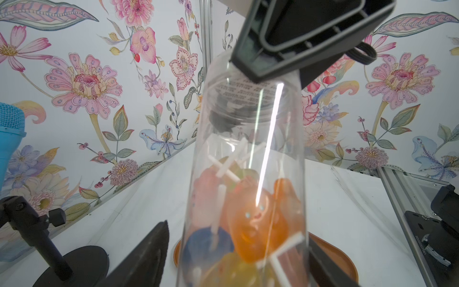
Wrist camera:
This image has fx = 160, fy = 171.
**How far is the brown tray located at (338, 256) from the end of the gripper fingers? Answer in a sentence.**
Right now, the brown tray located at (338, 256) is 369 millimetres from the gripper tips.

